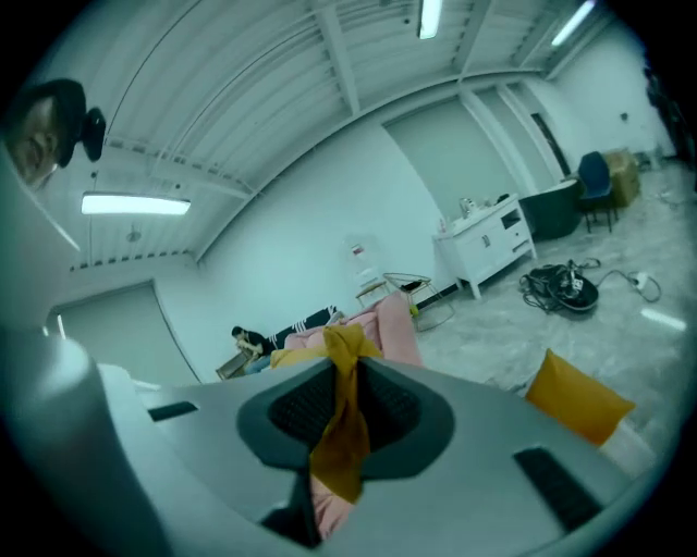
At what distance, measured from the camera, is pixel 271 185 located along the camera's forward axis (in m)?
2.164

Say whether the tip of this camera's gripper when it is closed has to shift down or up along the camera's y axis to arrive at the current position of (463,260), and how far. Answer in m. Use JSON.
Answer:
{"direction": "up", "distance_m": 0.203}

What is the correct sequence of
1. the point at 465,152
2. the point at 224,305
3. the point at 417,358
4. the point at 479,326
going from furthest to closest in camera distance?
the point at 224,305
the point at 465,152
the point at 479,326
the point at 417,358

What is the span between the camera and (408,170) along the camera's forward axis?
5.886 ft

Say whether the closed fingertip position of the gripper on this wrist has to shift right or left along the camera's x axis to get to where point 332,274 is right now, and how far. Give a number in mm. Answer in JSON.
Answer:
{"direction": "left", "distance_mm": 201}

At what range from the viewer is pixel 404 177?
1.821 metres

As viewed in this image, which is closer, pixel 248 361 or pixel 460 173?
pixel 460 173

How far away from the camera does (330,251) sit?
2.162m

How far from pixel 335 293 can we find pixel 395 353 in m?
1.837

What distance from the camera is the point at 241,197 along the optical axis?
197.8 centimetres

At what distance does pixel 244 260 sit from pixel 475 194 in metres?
3.606

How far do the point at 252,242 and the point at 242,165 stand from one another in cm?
114.7

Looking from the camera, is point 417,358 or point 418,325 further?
point 418,325

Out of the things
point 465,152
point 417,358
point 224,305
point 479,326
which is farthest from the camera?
point 224,305

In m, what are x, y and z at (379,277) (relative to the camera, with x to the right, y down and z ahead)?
(0.359, 0.030, 1.832)

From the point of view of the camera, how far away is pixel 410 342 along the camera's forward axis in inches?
16.36

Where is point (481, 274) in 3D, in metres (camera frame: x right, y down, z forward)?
(1.412, -0.006, 1.441)

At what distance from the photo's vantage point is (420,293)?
80.15 inches

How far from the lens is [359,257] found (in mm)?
1904

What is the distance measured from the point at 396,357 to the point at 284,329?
8.158ft

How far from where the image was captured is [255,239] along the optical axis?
2.357m

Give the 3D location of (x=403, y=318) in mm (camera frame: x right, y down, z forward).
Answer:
(166, 129, 466)

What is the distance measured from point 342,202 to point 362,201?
0.840ft

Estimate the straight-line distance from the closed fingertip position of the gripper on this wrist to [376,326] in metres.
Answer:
0.485

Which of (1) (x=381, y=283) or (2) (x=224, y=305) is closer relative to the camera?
(1) (x=381, y=283)

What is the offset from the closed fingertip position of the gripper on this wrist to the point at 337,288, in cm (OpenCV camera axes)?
(-14.3, 13.4, 213.2)

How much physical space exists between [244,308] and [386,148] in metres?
3.346
